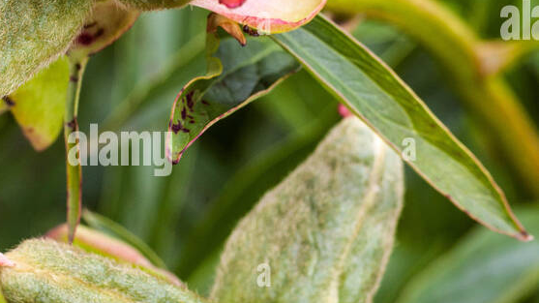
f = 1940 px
The camera sees the long lance-shaped leaf located at (x=401, y=120) at a depth of 20.0 centimeters.
